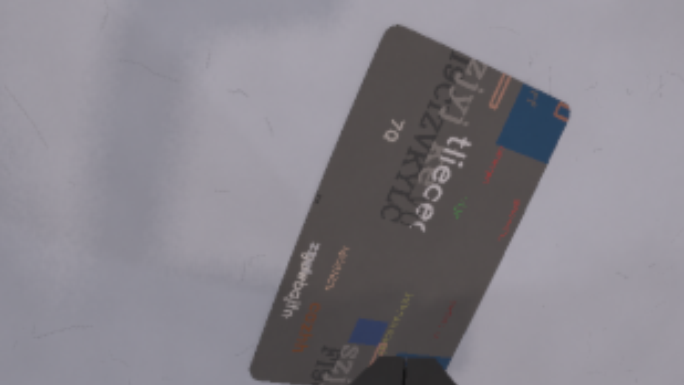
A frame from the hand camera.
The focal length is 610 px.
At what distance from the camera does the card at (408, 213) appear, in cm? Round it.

About 13 centimetres.

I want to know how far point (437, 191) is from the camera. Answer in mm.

Around 135 millimetres.

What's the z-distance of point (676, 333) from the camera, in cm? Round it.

Roughly 20 centimetres.

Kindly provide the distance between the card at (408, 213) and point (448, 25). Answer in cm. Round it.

About 4 centimetres apart.

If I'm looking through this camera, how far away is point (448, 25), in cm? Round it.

That's 12 centimetres.

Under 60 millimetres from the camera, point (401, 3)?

no

